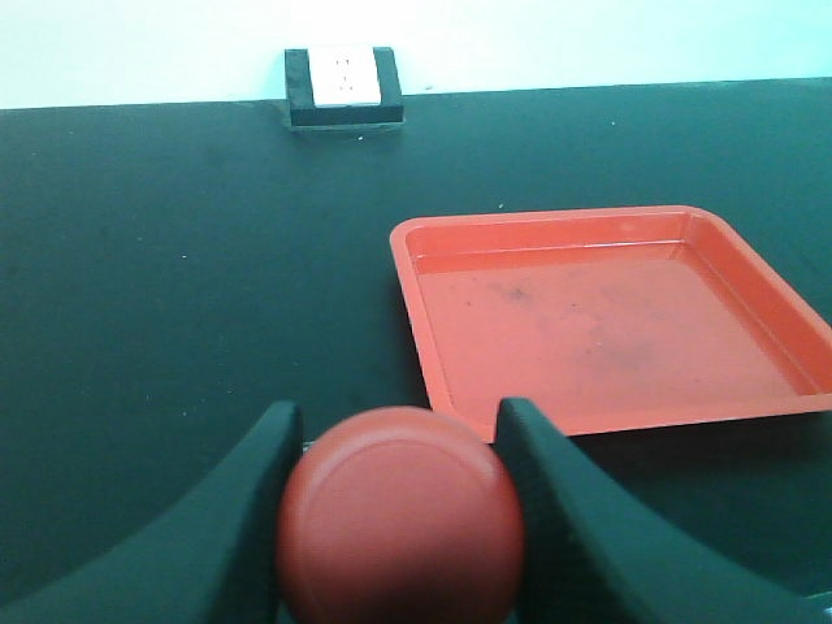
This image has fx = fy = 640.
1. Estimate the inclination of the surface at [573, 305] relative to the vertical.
89 deg
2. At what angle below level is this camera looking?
41 deg
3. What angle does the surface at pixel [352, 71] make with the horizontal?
31 deg
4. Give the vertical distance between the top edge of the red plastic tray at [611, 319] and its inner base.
3 centimetres
